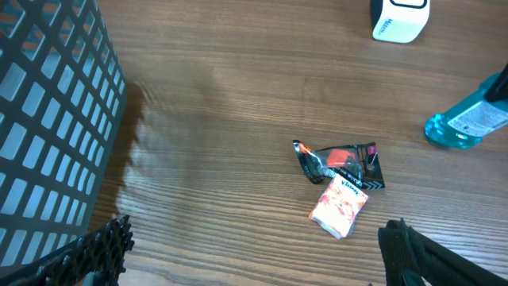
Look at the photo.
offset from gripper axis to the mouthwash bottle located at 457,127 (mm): 301 to the right, 72 down
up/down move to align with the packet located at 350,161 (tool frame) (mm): 120 down
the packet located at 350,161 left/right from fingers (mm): 142 to the right
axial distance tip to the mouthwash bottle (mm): 280
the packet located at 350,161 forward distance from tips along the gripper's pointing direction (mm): 262
